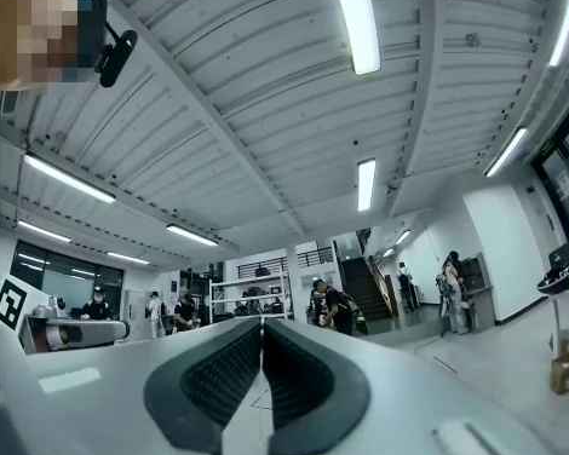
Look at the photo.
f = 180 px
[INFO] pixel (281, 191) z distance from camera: 3061 mm.
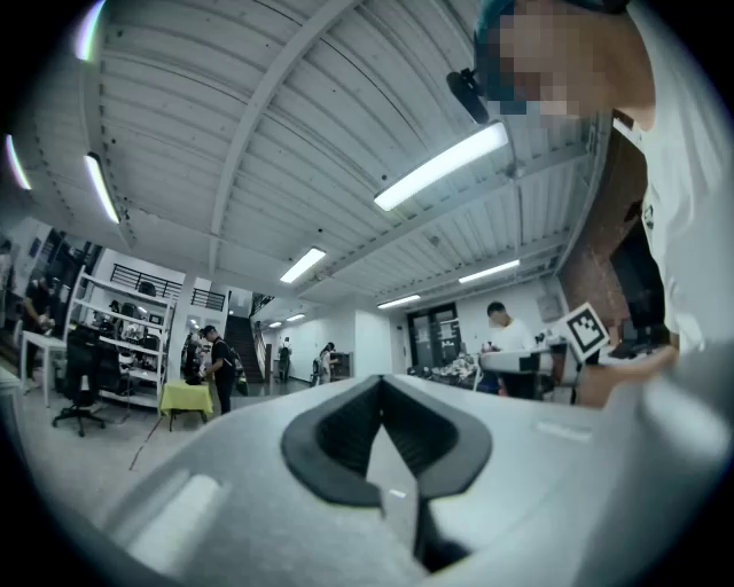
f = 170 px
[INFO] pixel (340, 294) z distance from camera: 4907 mm.
